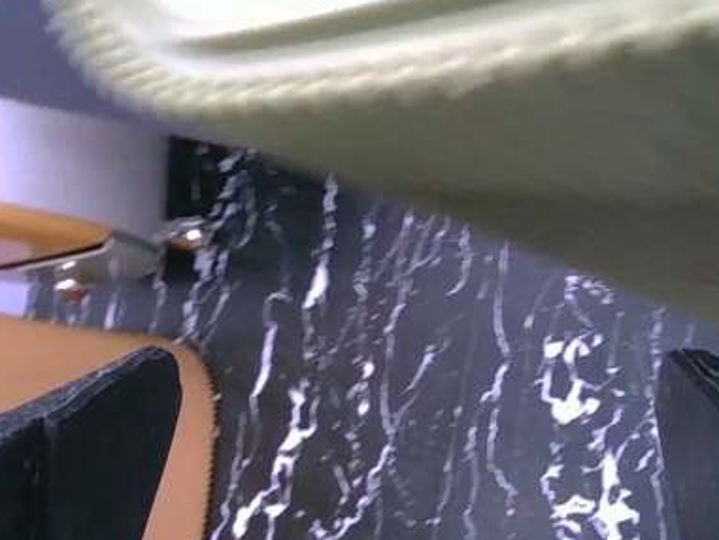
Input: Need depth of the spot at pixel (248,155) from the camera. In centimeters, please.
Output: 59 centimeters
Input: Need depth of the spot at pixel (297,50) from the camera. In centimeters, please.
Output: 8 centimeters
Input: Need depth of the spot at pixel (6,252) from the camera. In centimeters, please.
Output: 55 centimeters
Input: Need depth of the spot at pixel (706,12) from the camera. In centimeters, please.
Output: 5 centimeters
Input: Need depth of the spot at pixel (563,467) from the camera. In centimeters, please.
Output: 38 centimeters
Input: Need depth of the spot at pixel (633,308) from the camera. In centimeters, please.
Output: 37 centimeters
